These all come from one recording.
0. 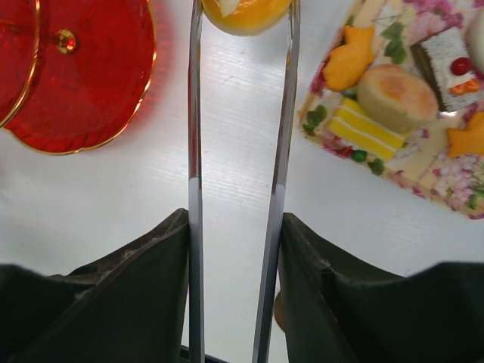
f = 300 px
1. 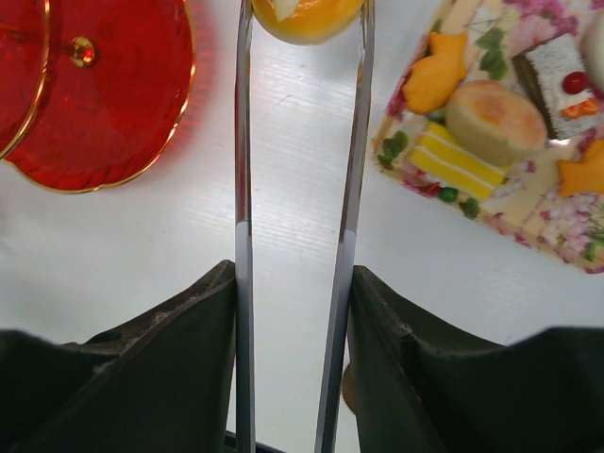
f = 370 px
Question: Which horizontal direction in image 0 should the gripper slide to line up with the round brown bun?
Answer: right

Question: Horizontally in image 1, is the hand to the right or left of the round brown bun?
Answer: left

